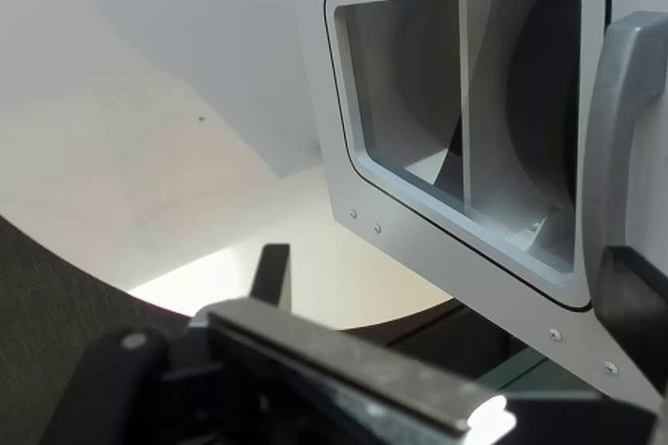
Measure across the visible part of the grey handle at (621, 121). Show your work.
Real size ≈ 10.9 cm
Edges: (588, 286), (644, 12)
Apparent size = √((644 - 588)² + (286 - 12)²) = 280 px
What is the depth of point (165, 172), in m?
0.464
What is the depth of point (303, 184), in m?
0.539
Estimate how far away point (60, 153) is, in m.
0.416
